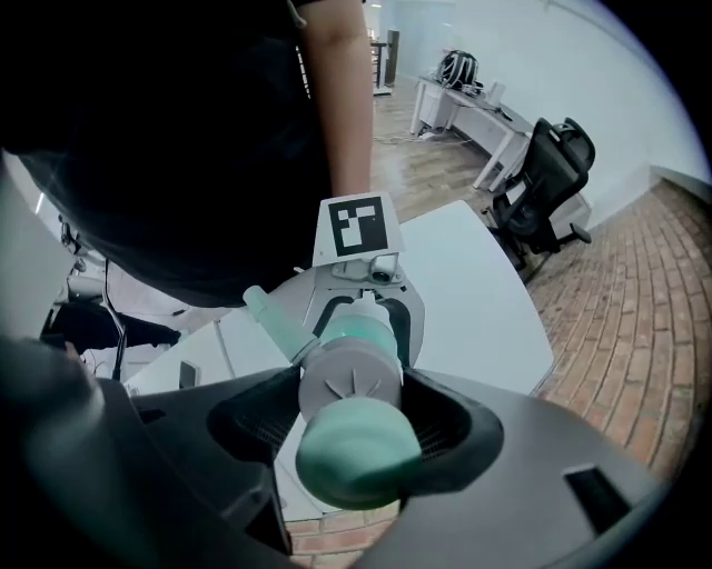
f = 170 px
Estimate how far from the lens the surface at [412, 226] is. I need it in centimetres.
41.3cm.
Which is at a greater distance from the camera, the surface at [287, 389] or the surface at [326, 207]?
The surface at [326, 207].
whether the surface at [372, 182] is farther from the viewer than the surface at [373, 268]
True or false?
True.
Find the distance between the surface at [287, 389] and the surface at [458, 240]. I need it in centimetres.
49.2cm.
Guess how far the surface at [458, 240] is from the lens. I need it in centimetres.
39.9cm.
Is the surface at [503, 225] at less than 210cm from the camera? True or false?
True.
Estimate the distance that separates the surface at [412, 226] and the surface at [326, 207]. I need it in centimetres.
34.0cm.
